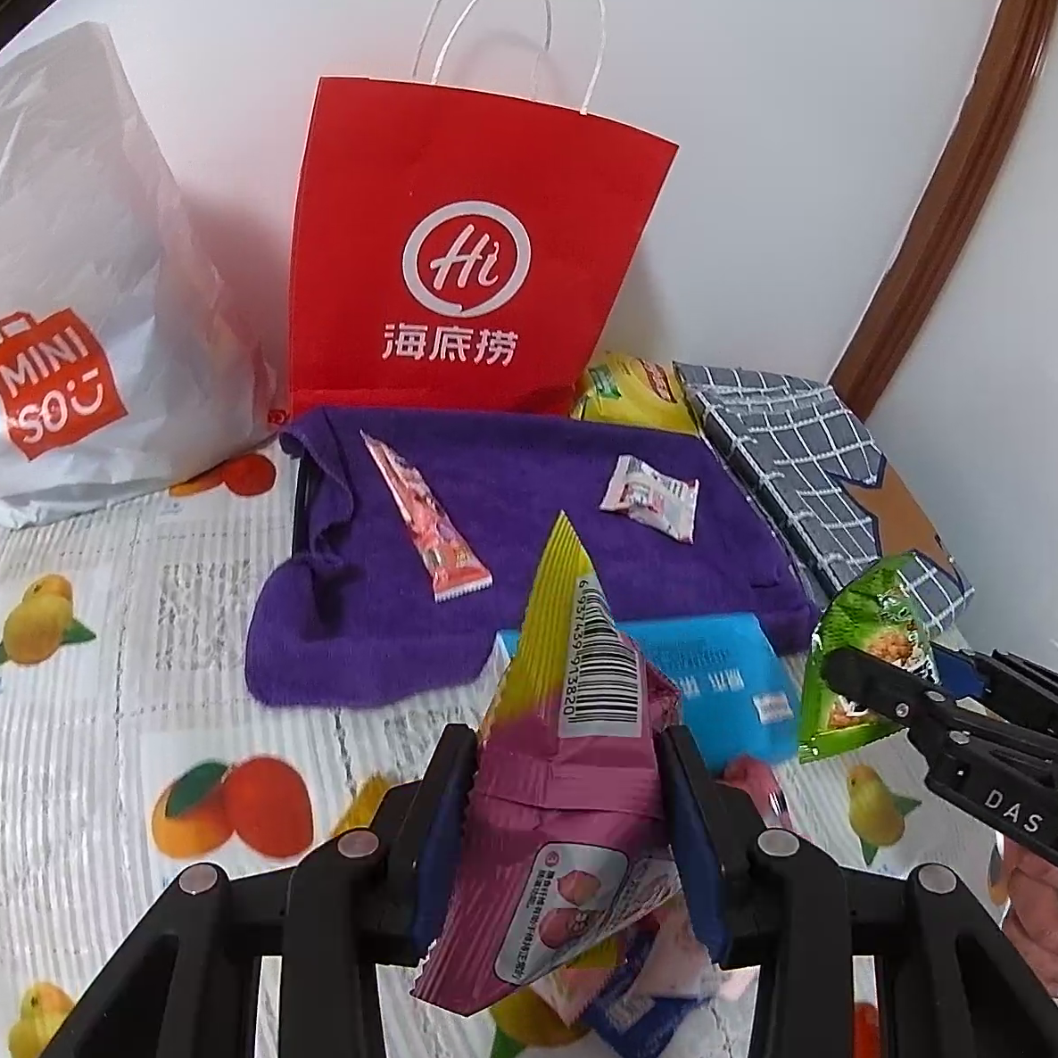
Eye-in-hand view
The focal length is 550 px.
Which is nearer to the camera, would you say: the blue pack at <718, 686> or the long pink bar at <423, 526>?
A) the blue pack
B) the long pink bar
A
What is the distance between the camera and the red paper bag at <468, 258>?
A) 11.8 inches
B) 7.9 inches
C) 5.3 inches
A
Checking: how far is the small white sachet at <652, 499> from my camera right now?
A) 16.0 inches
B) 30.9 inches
A
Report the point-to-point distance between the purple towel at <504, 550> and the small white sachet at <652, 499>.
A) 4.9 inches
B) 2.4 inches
A
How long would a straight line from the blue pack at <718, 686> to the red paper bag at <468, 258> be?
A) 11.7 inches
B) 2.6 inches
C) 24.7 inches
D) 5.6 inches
A
